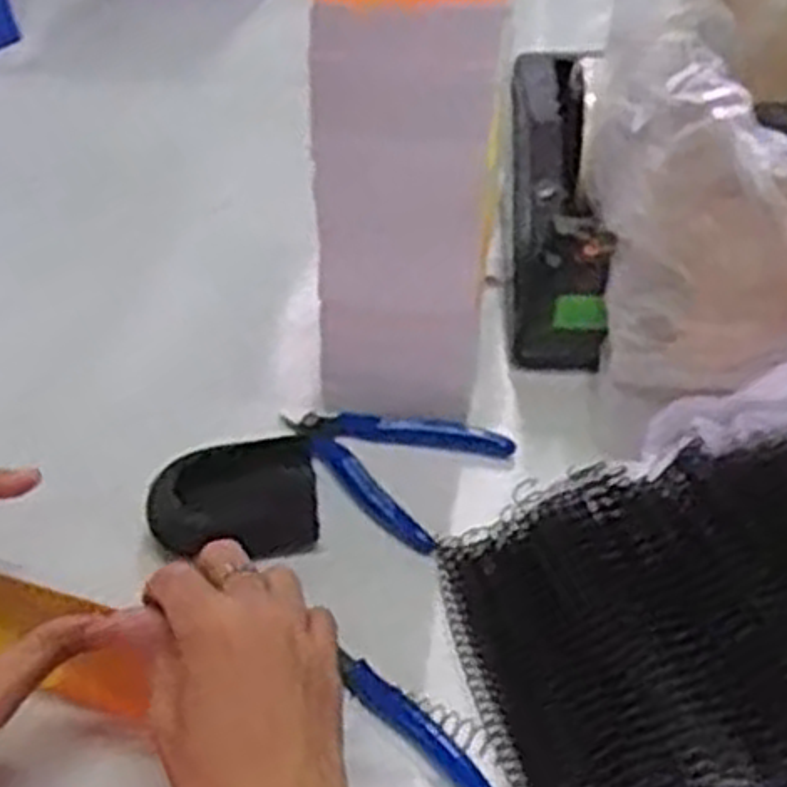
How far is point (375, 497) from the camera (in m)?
0.632
